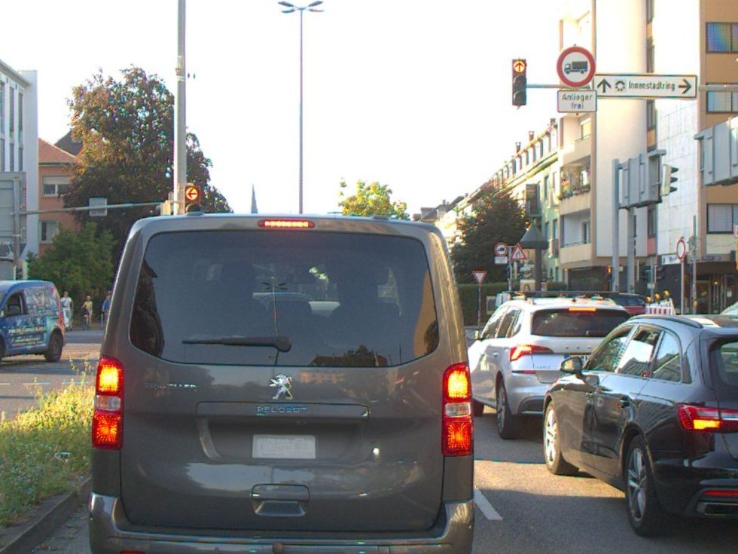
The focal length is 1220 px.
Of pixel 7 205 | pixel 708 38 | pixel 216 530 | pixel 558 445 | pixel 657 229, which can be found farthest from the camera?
pixel 657 229

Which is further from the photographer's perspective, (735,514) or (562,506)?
(562,506)

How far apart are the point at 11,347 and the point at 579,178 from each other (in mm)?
52708

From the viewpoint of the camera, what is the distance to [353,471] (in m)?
5.48

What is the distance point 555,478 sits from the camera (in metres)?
10.7

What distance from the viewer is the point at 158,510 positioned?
5.46m

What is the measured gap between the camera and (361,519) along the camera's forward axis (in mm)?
5430

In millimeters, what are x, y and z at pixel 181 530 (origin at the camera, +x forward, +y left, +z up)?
(5478, 853, -1093)

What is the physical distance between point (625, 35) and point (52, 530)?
63691 millimetres

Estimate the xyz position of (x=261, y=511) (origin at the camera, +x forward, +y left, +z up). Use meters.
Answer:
(5.41, 0.48, -1.00)

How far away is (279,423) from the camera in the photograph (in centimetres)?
544

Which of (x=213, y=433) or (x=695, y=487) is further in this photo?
(x=695, y=487)

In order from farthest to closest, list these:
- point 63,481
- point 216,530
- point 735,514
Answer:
point 63,481 > point 735,514 > point 216,530

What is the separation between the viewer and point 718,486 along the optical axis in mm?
7317

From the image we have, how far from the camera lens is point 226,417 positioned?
543cm

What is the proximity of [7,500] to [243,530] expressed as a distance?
2.71m

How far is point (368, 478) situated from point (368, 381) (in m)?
0.42

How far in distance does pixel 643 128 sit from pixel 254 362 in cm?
6476

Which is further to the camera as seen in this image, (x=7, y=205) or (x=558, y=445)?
(x=7, y=205)

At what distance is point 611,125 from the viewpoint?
67.6 m

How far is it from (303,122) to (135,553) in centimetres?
5141

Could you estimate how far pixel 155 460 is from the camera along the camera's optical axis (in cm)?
549

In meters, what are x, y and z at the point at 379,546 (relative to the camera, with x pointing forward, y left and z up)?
(5.34, -0.04, -1.13)
